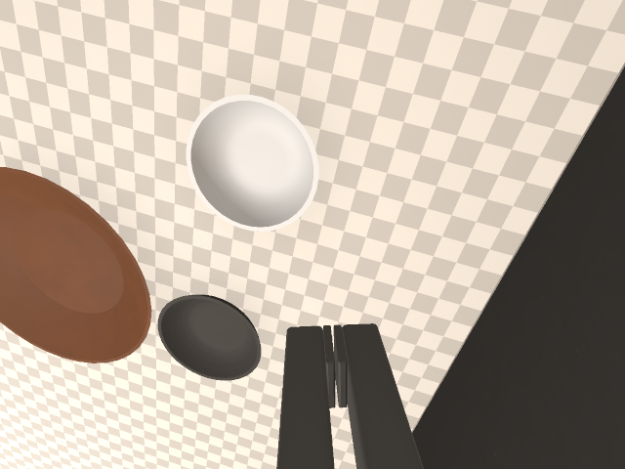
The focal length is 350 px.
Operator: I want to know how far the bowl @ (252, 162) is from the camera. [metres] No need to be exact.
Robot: 0.22 metres
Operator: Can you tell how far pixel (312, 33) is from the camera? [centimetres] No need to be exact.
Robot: 18 centimetres
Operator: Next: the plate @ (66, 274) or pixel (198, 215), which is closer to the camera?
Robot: pixel (198, 215)
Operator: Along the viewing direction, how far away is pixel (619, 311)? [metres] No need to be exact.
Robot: 0.54 metres
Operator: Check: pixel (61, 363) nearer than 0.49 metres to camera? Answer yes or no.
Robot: yes
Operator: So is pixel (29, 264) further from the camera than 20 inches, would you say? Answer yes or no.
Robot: no
